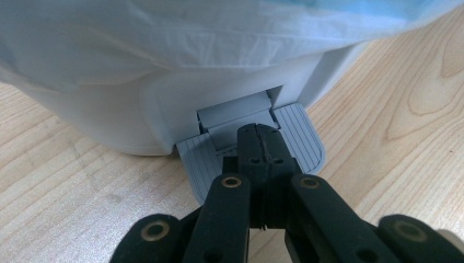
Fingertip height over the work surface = 1.5cm
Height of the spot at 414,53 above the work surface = 0.0cm
